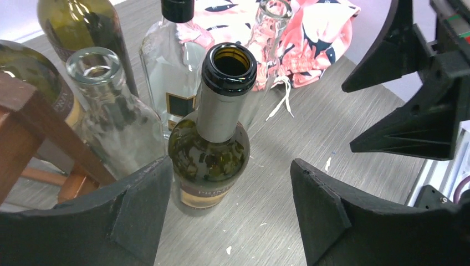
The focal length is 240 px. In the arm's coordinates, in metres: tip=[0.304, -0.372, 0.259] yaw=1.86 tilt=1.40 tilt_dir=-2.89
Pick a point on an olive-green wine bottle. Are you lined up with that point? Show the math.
Olive-green wine bottle: at (208, 141)
Going straight down, the gripper lands at: (215, 199)
Offset right in the picture ≈ -0.013 m
Offset up in the picture ≈ 0.025 m
Picture right, in the arm's axes = (cos(yaw), sin(yaw)) = (cos(1.86), sin(1.86)) = (-0.285, 0.958)
Picture up, in the arm's axes = (-sin(yaw), cos(yaw)) = (-0.958, -0.285)
Move = offset right × picture right + offset up × picture up = -0.013 × (-0.285, 0.958) + 0.025 × (-0.958, -0.285) = (-0.020, -0.020) m
Goal = tip + move = (0.304, -0.372) + (-0.020, -0.020) = (0.284, -0.392) m
Distance to move = √((-0.020)² + (-0.020)²) = 0.028 m
Lined up (within 0.02 m)? 0.028 ≥ 0.02, so no
